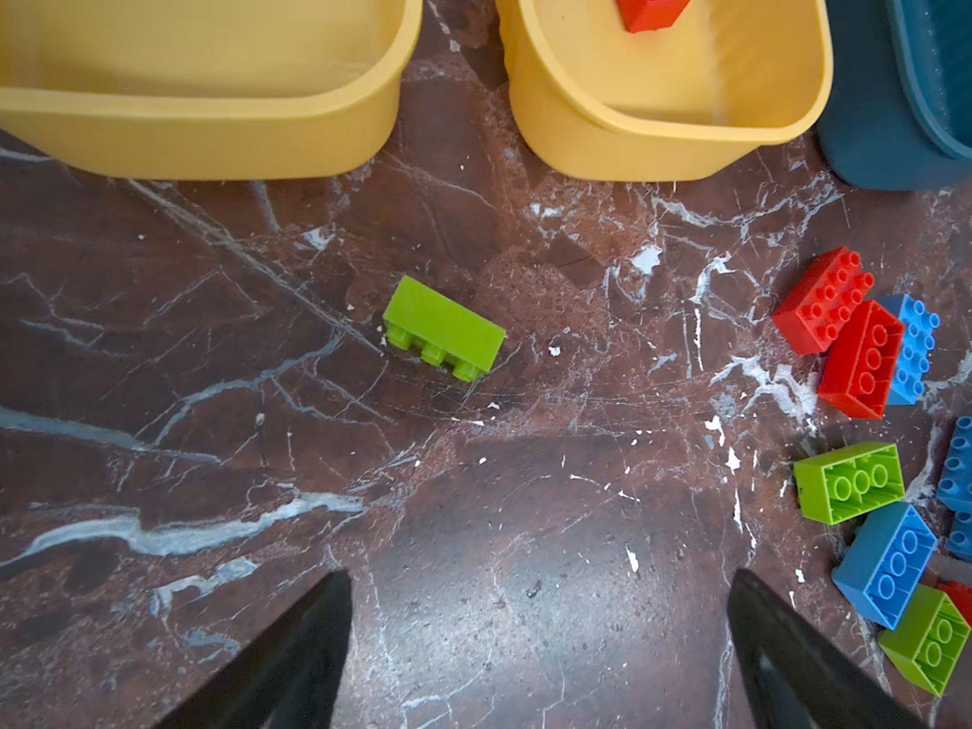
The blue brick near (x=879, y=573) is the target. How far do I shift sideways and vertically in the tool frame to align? 20.7 cm to the right, 13.0 cm down
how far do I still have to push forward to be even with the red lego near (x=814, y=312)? 17.5 cm
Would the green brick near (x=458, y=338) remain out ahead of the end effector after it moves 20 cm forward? No
